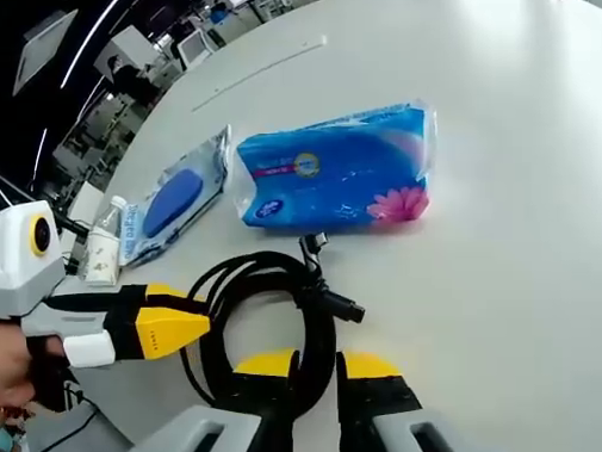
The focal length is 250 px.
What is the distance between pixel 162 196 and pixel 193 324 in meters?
0.22

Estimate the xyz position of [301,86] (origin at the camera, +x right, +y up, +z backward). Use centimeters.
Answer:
(-0.2, 17.5, -28.0)

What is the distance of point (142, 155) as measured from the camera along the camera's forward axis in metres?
0.52

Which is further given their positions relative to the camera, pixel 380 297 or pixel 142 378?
pixel 142 378

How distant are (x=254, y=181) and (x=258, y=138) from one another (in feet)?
0.12

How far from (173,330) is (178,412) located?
0.10m

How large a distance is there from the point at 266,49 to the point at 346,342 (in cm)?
58.2

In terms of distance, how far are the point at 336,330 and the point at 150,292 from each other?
0.13 meters

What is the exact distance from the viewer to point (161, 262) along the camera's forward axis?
9.64 inches

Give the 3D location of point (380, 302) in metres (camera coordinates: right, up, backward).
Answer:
(0.043, -0.041, -0.126)

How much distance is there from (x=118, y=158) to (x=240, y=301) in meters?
5.03

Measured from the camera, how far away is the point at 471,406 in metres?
0.08

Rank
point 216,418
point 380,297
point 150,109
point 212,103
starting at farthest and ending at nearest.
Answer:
point 150,109 > point 212,103 > point 380,297 > point 216,418

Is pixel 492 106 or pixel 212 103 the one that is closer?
pixel 492 106

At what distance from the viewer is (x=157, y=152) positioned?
44.6cm

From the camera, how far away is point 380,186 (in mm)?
146

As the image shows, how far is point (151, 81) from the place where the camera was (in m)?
2.65

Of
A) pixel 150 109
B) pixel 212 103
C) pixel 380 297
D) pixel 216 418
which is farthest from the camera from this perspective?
pixel 150 109

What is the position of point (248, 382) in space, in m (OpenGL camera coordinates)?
(-0.019, -0.053, -0.073)

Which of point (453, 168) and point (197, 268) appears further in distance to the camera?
point (197, 268)

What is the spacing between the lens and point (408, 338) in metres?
0.11

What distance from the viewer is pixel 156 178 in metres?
0.37

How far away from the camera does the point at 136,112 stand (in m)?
3.12
